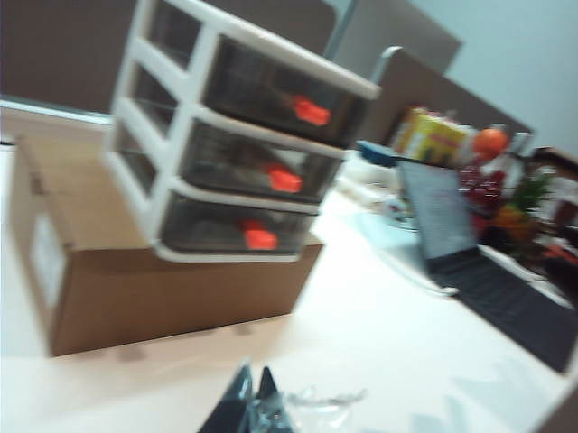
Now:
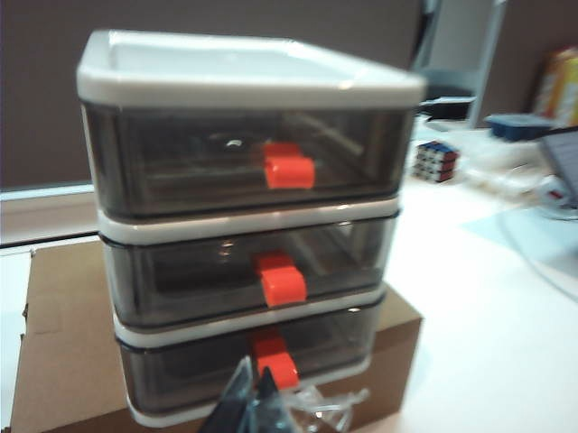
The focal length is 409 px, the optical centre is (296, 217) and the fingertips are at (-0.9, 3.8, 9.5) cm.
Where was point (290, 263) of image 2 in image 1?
[285, 171]
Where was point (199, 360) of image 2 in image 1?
[214, 220]
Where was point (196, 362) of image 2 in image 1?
[212, 221]
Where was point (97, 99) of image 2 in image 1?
[231, 35]
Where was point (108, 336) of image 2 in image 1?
[117, 206]
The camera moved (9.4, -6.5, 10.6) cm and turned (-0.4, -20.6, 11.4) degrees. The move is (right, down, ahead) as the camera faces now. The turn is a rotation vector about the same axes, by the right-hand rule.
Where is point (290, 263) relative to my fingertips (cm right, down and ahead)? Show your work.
In image 1: (285, 171)
Lens distortion: small
With the camera's turn undone = (285, 171) rotated by (0.4, 20.6, -11.4) degrees = (426, 154)
Shift in x = 426 - 290 = 136 px
Pixels from centre = 426 - 296 = 130 px
Depth = (focal length × move right - pixels from centre × move ahead) / shift = (409 × 9.4 - 130 × 10.6) / 136 = (3844.6 - 1378) / 136 = 2466.6 / 136 = 18.1 cm
Right of the camera = (x - centre x) × depth / focal length = (290 - 296) × 18.1 / 409 = -0.3 cm
Down from the camera = (y - centre y) × depth / focal length = (263 - 217) × 18.1 / 409 = 2.0 cm
Offset = (right, down, depth) - fingertips = (-0.3, 2.0, 18.1) - (-0.9, 3.8, 9.5) = (0.6, -1.8, 8.6) cm
If I closed now, would that point be between the fingertips? no
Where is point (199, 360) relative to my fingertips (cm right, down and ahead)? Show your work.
In image 1: (214, 220)
Lens distortion: small
With the camera's turn undone = (214, 220) rotated by (0.4, 20.6, -11.4) degrees = (364, 218)
Shift in x = 364 - 199 = 165 px
Pixels from centre = 364 - 296 = 68 px
Depth = (focal length × move right - pixels from centre × move ahead) / shift = (409 × 9.4 - 68 × 10.6) / 165 = (3844.6 - 720.8) / 165 = 3123.8 / 165 = 18.9 cm
Right of the camera = (x - centre x) × depth / focal length = (199 - 296) × 18.9 / 409 = -4.5 cm
Down from the camera = (y - centre y) × depth / focal length = (360 - 217) × 18.9 / 409 = 6.6 cm
Offset = (right, down, depth) - fingertips = (-4.5, 6.6, 18.9) - (-0.9, 3.8, 9.5) = (-3.6, 2.8, 9.4) cm
If I closed now, would that point be between the fingertips? no
